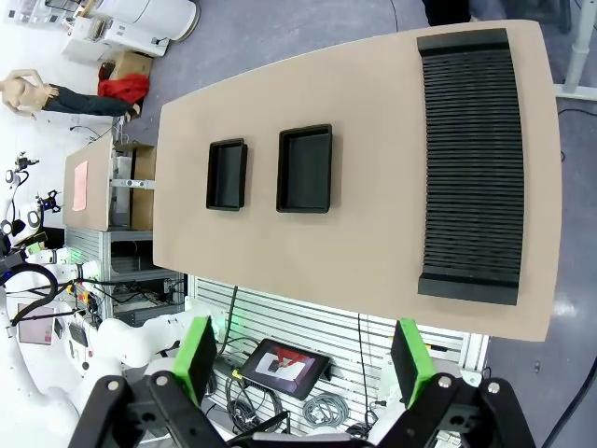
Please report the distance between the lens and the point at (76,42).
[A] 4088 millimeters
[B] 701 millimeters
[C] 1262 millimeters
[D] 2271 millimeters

[D] 2271 millimeters

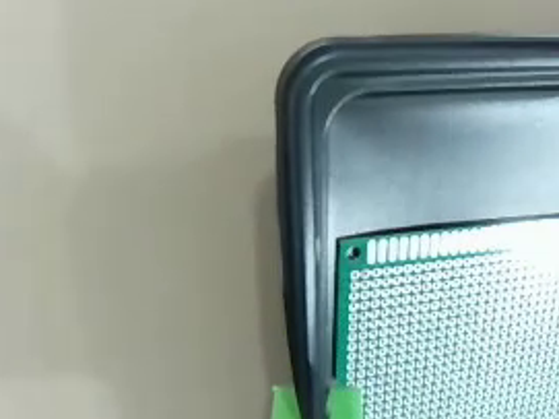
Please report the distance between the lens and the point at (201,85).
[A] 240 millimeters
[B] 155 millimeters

[B] 155 millimeters

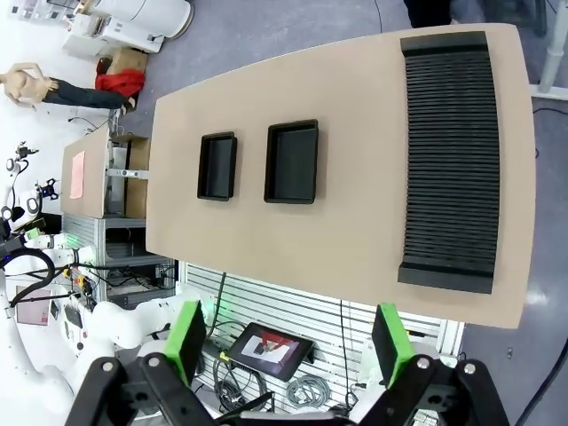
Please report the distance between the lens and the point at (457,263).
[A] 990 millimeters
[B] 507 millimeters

[B] 507 millimeters

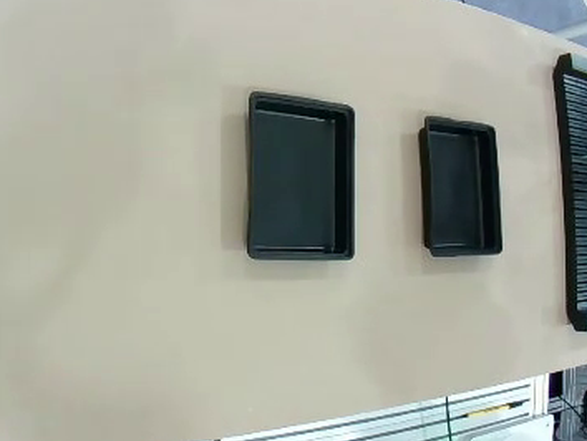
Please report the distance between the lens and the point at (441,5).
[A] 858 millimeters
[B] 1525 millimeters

[A] 858 millimeters

